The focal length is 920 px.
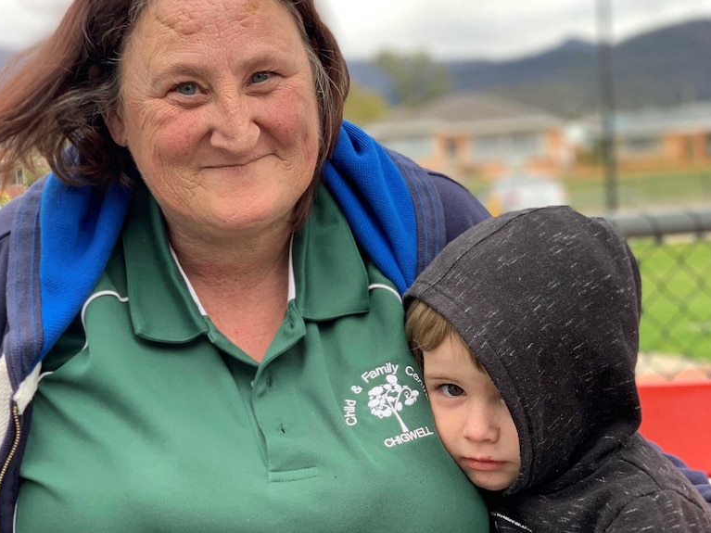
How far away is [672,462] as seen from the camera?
6.87 ft

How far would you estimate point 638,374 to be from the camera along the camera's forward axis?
20.7 feet

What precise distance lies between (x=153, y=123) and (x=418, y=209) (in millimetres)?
665

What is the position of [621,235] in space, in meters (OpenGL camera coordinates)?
(0.53, 0.06, -1.85)

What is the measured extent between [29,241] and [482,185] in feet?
120

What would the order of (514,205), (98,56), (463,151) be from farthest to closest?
(463,151) > (514,205) > (98,56)

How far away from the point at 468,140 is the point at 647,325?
54582mm

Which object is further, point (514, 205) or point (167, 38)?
point (514, 205)

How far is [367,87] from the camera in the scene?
6945cm

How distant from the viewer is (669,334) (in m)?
8.68

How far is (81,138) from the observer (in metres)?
2.10

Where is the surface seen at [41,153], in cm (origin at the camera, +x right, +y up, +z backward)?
(-73, 26, -213)

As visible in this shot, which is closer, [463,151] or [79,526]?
[79,526]

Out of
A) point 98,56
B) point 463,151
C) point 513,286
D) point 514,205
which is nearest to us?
point 513,286

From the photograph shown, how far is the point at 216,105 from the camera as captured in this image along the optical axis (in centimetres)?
185

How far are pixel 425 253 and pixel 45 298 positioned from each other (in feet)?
2.77

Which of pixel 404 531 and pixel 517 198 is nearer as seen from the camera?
pixel 404 531

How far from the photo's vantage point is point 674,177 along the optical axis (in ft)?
162

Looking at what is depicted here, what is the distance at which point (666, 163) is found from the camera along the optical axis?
192 ft

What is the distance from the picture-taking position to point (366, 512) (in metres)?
1.75

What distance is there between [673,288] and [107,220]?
11.4 m

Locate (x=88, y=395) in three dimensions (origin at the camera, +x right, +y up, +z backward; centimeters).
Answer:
(-53, -26, -182)

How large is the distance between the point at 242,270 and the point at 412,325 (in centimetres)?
43
